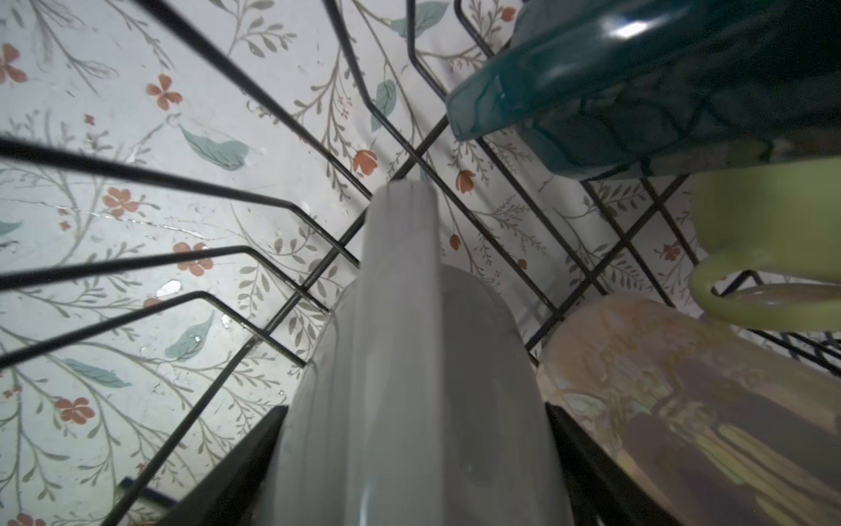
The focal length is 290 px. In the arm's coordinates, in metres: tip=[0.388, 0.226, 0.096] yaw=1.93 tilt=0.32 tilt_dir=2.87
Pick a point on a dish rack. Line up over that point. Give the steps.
Dish rack: pixel (124, 172)
Spot straight below the gripper: (388, 321)
Error right in the image ≈ -0.115 m
Error up in the image ≈ 0.076 m
Image right, in the arm's axes = (cos(yaw), sin(yaw)) = (cos(1.93), sin(1.93)) = (-0.352, 0.936)
Image up, in the arm's axes = (-sin(yaw), cos(yaw)) = (-0.936, -0.352)
Move = error right * image right + error up * image up = -0.115 * (-0.352, 0.936) + 0.076 * (-0.936, -0.352) = (-0.031, -0.134) m
Target = tip + move = (0.388, 0.226) + (-0.031, -0.134) = (0.357, 0.092) m
Length of the move = sqrt((-0.031)^2 + (-0.134)^2) = 0.138 m
Lined up already (within 0.02 m)? 0.138 >= 0.02, so no
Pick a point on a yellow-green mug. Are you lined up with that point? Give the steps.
Yellow-green mug: pixel (766, 212)
Spot straight below the gripper: (388, 321)
Error right in the image ≈ 0.158 m
Error up in the image ≈ 0.059 m
Image right, in the arm's axes = (cos(yaw), sin(yaw)) = (cos(1.93), sin(1.93)) = (-0.352, 0.936)
Image up, in the arm's axes = (-sin(yaw), cos(yaw)) = (-0.936, -0.352)
Move = error right * image right + error up * image up = 0.158 * (-0.352, 0.936) + 0.059 * (-0.936, -0.352) = (-0.111, 0.127) m
Target = tip + move = (0.388, 0.226) + (-0.111, 0.127) = (0.277, 0.353) m
Length of the move = sqrt((-0.111)^2 + 0.127^2) = 0.169 m
Lined up (within 0.02 m)? 0.169 >= 0.02, so no
